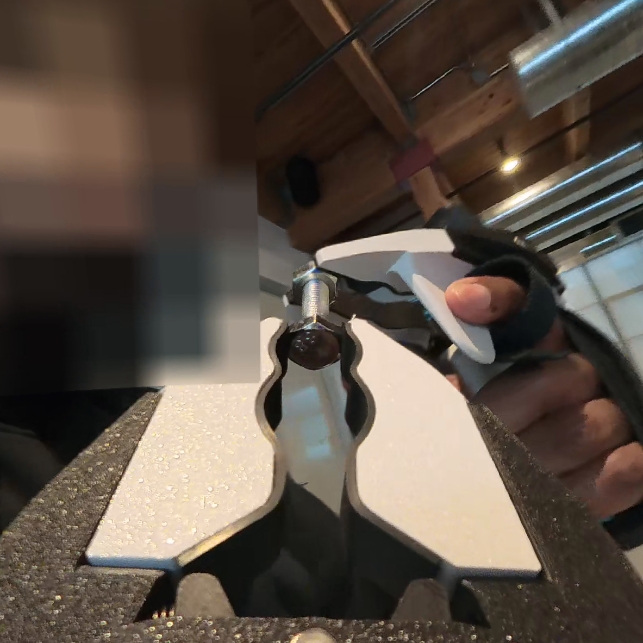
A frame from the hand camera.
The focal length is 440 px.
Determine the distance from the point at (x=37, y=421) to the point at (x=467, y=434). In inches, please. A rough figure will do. Approx. 11 in
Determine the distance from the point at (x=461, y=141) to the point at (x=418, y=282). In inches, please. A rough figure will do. Approx. 142 in
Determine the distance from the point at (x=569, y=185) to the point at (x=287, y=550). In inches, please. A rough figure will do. Approx. 201 in
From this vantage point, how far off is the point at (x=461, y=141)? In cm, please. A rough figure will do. Approx. 338 cm
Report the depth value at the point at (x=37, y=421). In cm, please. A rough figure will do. Approx. 27 cm
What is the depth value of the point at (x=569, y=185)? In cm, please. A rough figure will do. Approx. 453 cm
